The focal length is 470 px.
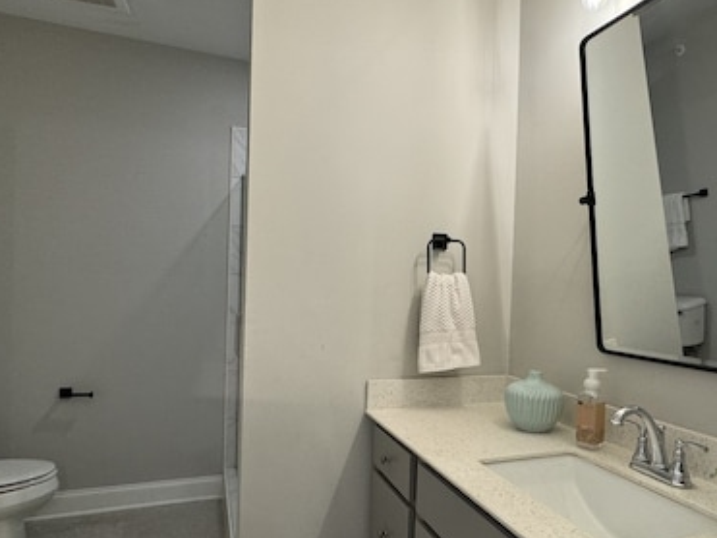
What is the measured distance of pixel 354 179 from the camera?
5.18ft

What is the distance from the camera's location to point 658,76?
3.86 ft

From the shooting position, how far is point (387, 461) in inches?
54.4

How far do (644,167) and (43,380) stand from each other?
2.91 m

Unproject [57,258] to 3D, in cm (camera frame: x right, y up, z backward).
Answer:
(-155, 4, -267)

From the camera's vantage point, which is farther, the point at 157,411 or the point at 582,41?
the point at 157,411

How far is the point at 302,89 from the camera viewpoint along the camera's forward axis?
5.07ft

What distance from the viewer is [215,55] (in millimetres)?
2917

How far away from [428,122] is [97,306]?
6.81 feet

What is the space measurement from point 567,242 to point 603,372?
0.43m

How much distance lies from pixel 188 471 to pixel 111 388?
0.64 m

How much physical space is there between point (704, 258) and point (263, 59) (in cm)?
134

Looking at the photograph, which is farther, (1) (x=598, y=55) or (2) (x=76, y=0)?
(2) (x=76, y=0)

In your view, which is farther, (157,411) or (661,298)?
(157,411)

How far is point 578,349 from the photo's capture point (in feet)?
4.59

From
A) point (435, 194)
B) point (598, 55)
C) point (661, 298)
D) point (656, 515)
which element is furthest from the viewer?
point (435, 194)

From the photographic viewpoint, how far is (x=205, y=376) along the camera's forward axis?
2846 mm

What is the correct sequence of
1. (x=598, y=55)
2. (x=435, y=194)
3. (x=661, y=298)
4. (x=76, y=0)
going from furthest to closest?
(x=76, y=0)
(x=435, y=194)
(x=598, y=55)
(x=661, y=298)

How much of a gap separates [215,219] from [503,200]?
179cm

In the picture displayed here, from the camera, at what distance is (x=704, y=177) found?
1039 mm

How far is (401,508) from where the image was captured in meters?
1.27

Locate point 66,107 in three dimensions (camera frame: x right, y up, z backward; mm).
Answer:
(-1490, 824, -2714)

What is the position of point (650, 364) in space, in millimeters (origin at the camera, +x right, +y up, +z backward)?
(782, -257, -1166)
